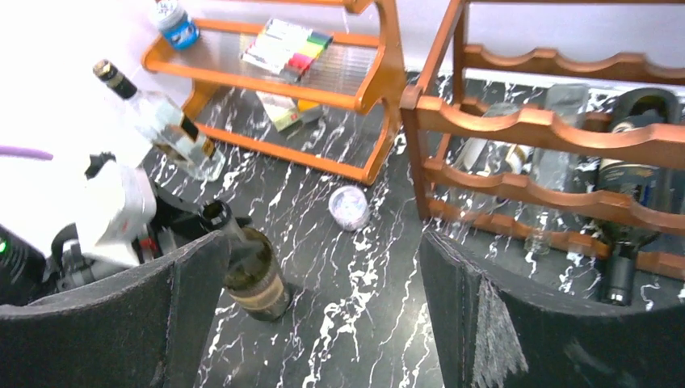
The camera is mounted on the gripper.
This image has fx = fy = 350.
Please estimate how far the small white-lidded jar at <348, 205> lies from the wine bottle at <555, 163>. Report lengths in cm.
My estimate is 30.9 centimeters.
Ignore everything else; how wide is the small white-lidded jar at <348, 205>, in cm?
Best guess: 5.6 centimeters.
how far away is the small white-lidded jar at <348, 205> from the camera in this shot
Report lengths in cm.
Maybe 55.1 centimeters.
Quick one: depth of the wine bottle at <555, 163>, in cm?
It's 50.3 centimeters away.
